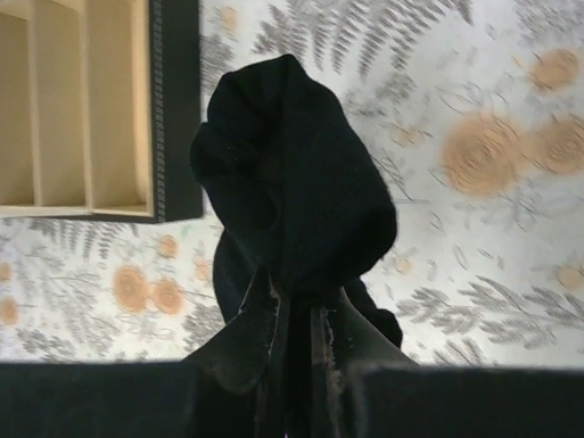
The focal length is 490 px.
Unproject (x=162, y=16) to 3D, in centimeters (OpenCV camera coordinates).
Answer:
(-8.3, -13.0, 31.3)

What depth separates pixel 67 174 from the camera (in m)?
0.398

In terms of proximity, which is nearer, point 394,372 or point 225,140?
point 394,372

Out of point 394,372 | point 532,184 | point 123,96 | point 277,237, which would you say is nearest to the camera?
point 394,372

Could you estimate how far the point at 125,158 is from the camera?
14.89 inches

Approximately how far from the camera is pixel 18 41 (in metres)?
0.413

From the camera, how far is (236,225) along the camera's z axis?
0.405 feet

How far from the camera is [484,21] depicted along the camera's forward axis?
25.9 cm

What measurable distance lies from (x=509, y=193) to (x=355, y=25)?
134 millimetres

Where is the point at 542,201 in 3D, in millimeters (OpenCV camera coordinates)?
(131, -9, 253)

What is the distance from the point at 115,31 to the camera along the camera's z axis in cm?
36.6

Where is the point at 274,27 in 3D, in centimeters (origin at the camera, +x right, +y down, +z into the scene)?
(-1.1, -12.6, 32.1)

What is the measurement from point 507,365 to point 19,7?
0.439 metres

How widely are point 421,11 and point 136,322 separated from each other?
1.031 ft

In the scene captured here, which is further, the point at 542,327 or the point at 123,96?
the point at 123,96

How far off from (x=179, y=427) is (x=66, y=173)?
40.8 centimetres

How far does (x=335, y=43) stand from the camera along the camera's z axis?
0.302 m

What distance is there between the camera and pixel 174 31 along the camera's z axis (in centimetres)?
32.6

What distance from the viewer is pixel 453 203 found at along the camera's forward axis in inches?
10.84

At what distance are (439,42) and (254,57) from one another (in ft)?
0.407

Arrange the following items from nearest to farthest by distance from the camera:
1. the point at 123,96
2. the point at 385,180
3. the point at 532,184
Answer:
the point at 532,184 → the point at 385,180 → the point at 123,96

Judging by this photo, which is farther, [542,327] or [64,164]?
[64,164]

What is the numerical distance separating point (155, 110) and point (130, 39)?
0.098 m
